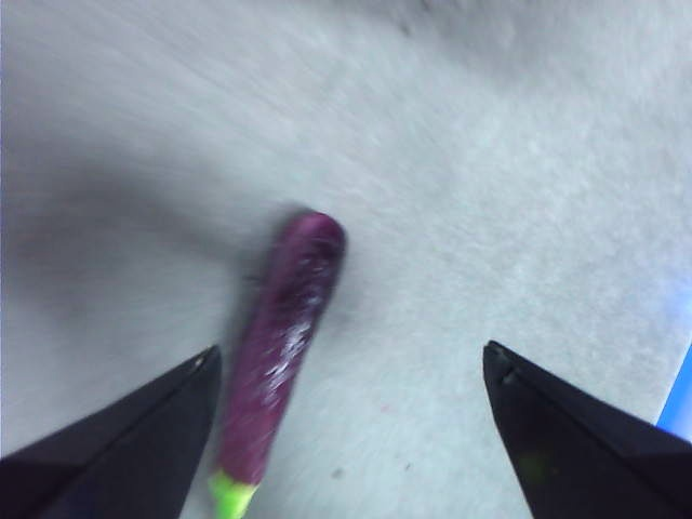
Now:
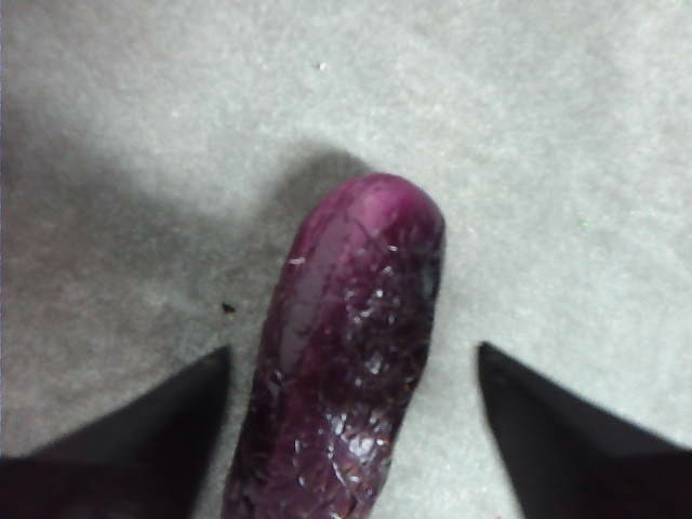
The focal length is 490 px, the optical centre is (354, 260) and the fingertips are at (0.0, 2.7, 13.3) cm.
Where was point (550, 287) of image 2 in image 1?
[416, 280]
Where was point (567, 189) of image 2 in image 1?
[425, 231]
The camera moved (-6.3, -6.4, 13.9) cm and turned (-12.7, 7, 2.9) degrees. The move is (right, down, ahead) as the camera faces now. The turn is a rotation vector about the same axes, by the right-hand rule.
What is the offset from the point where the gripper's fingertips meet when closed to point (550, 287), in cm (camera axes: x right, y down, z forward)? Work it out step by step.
Same point in image 1: (416, 280)
Lens distortion: small
With the camera's turn undone = (416, 280) rotated by (12.7, -7, -2.9) degrees = (354, 169)
Shift in x = 354 - 550 = -196 px
Pixels from centre = 354 - 354 = 0 px
Depth = (focal length × move right - pixels from centre × move ahead) / shift = (490 × (-6.3) - 0 × 13.9) / (-196) = (-3087 - 0) / (-196) = -3087 / (-196) = 15.8 cm
Right of the camera = (x - centre x) × depth / focal length = (550 - 354) × 15.8 / 490 = 6.3 cm
Down from the camera = (y - centre y) × depth / focal length = (287 - 260) × 15.8 / 490 = 0.9 cm
From the fingertips = (right, down, depth) - fingertips = (6.3, 0.9, 15.8) - (0.0, 2.7, 13.3) = (6.3, -1.8, 2.5) cm
Between the fingers? no
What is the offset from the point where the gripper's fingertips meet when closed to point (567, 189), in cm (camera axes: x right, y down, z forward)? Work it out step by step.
Same point in image 1: (425, 231)
Lens distortion: small
With the camera's turn undone = (425, 231) rotated by (12.7, -7, -2.9) degrees = (362, 117)
Shift in x = 362 - 567 = -205 px
Pixels from centre = 362 - 354 = 8 px
Depth = (focal length × move right - pixels from centre × move ahead) / shift = (490 × (-6.3) - 8 × 13.9) / (-205) = (-3087 - 111.2) / (-205) = -3198.2 / (-205) = 15.6 cm
Right of the camera = (x - centre x) × depth / focal length = (567 - 354) × 15.6 / 490 = 6.8 cm
Down from the camera = (y - centre y) × depth / focal length = (189 - 260) × 15.6 / 490 = -2.3 cm
From the fingertips = (right, down, depth) - fingertips = (6.8, -2.3, 15.6) - (0.0, 2.7, 13.3) = (6.8, -5.0, 2.3) cm
Between the fingers? no
